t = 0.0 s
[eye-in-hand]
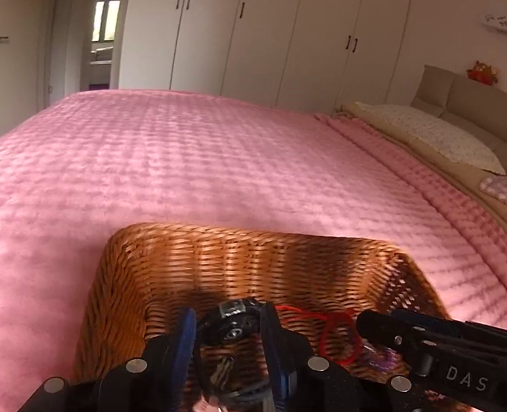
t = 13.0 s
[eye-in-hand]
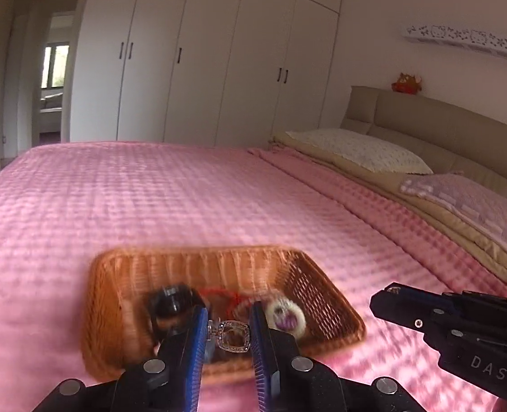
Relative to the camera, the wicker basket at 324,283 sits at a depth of 0.344 m.
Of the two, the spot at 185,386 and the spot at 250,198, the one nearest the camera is the spot at 185,386.
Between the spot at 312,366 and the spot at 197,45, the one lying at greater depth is the spot at 197,45.
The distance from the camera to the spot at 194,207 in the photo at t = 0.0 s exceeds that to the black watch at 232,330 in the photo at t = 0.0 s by 0.187 m.
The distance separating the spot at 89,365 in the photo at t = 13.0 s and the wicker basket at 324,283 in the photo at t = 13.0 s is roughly 0.287 m.
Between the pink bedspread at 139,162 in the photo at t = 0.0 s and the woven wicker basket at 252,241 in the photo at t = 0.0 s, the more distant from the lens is the pink bedspread.
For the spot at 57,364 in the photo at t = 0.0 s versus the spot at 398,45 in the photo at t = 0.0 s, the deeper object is the spot at 398,45 in the photo at t = 0.0 s.
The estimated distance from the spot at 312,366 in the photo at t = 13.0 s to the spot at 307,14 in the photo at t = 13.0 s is 2.667 m.
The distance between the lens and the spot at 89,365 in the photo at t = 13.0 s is 0.160 m.
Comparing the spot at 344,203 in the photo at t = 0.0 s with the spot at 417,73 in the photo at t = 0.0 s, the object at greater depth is the spot at 417,73 in the photo at t = 0.0 s.
